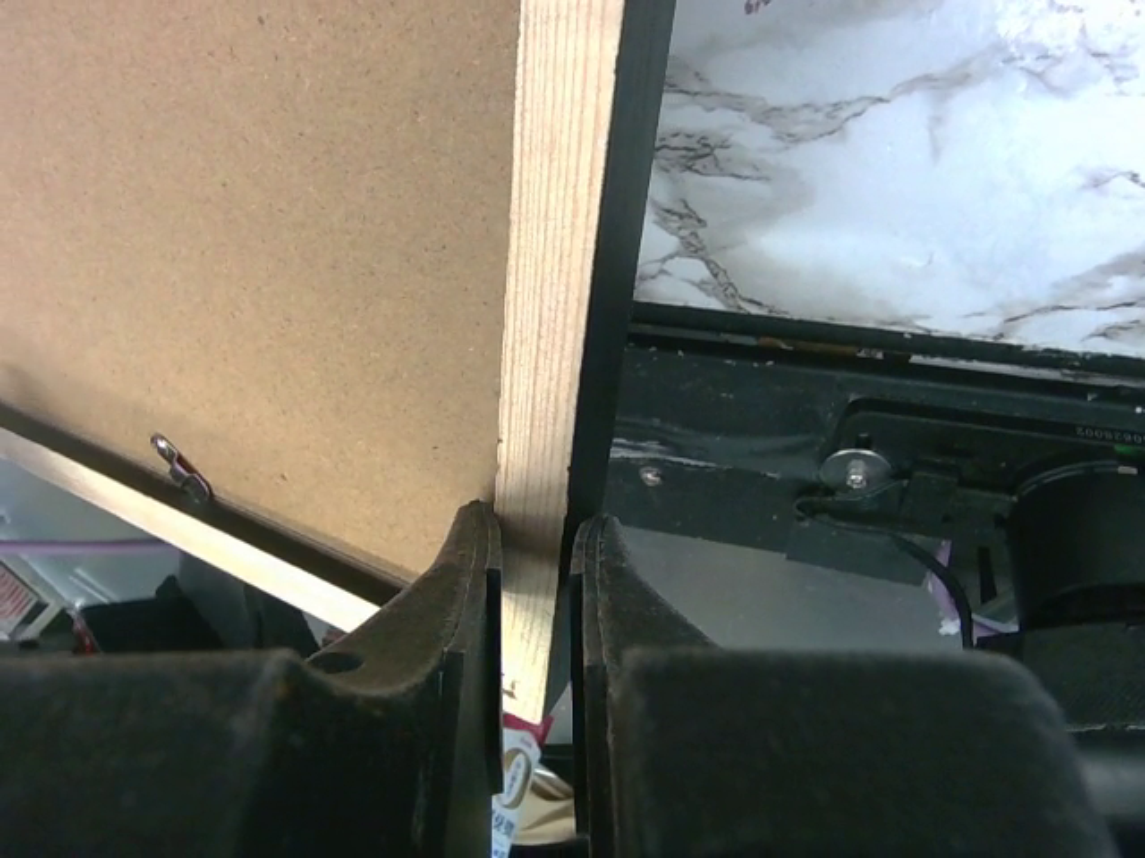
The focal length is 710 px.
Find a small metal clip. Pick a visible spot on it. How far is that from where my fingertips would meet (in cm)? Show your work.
Where the fingertips would meet: at (548, 525), depth: about 14.9 cm
Small metal clip: at (185, 474), depth: about 19.5 cm
Forward = object depth - fingertip depth = 19.5 - 14.9 = 4.6 cm
Right of the fingertips: about -10.3 cm
Down from the fingertips: about -0.8 cm
Distance = sqrt(forward^2 + right^2 + down^2) = sqrt(4.6^2 + (-10.3)^2 + (-0.8)^2) = 11.3 cm
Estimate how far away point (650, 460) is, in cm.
34.4
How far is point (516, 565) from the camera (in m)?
0.108
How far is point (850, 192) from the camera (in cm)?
22.8
